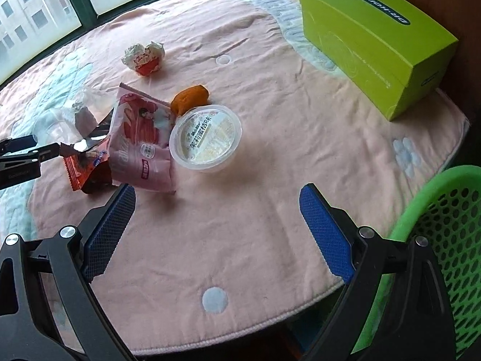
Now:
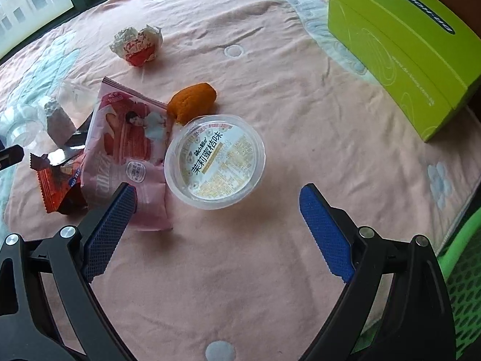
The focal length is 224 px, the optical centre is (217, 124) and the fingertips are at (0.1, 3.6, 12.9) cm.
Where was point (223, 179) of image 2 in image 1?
[212, 149]
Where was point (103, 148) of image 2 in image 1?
[123, 132]
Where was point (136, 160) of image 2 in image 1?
[147, 143]
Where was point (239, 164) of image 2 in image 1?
[223, 137]
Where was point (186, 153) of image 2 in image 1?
[185, 134]
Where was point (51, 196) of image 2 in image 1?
[76, 177]
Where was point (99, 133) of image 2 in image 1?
[120, 122]
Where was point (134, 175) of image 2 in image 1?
[147, 153]
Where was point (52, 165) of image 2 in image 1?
[79, 152]
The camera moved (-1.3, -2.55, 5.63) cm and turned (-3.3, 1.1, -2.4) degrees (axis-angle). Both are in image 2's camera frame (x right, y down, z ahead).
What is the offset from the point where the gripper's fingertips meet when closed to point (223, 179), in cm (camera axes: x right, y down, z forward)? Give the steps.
Same point in image 1: (212, 149)
Lens distortion: small
Without the rotation = (212, 149) rotated by (3.3, -1.1, 2.4) degrees = (207, 136)
Shift in y = 136 - 179 = -43 px
Pixels from centre = 136 - 124 = 12 px
Depth = (focal length · move down - pixels from centre · move ahead) / shift = (224 · (-2.55) - 12 · 5.63) / (-43) = (-571.2 - 67.56) / (-43) = -638.76 / (-43) = 14.9 cm
Right of the camera = (x - centre x) · depth / focal length = (223 - 217) · 14.9 / 224 = 0.4 cm
Down from the camera = (y - centre y) · depth / focal length = (179 - 124) · 14.9 / 224 = 3.7 cm
From the fingertips = (right, down, depth) - fingertips = (0.4, 3.7, 14.9) - (0.1, 3.6, 12.9) = (0.3, 0.1, 2.0) cm
Is that point where the fingertips would close? no
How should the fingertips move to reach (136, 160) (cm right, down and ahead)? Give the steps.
Same point in image 1: (147, 143)
Lens distortion: small
Without the rotation = (147, 143) rotated by (3.3, -1.1, 2.4) degrees = (142, 127)
Shift in y = 127 - 160 = -33 px
Pixels from centre = 127 - 124 = 3 px
Depth = (focal length · move down - pixels from centre · move ahead) / shift = (224 · (-2.55) - 3 · 5.63) / (-33) = (-571.2 - 16.89) / (-33) = -588.09 / (-33) = 17.8 cm
Right of the camera ≈ -6.9 cm
Down from the camera ≈ 3.1 cm
From the fingertips = (right, down, depth) - fingertips = (-6.9, 3.1, 17.8) - (0.1, 3.6, 12.9) = (-7.0, -0.5, 4.9) cm
Is that point where the fingertips would close? no
